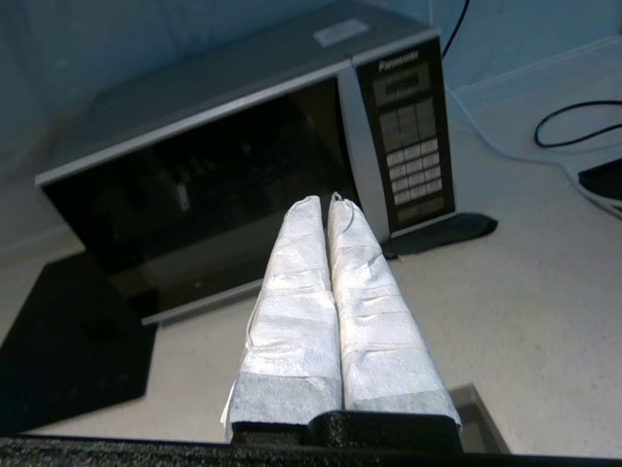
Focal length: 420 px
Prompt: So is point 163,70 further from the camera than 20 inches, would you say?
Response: yes

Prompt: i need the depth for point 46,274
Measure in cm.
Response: 85.7 centimetres

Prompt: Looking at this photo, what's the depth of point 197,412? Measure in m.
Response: 0.499 metres

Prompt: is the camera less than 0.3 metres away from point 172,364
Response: no

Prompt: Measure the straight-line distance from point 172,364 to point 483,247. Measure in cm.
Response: 46.1 centimetres

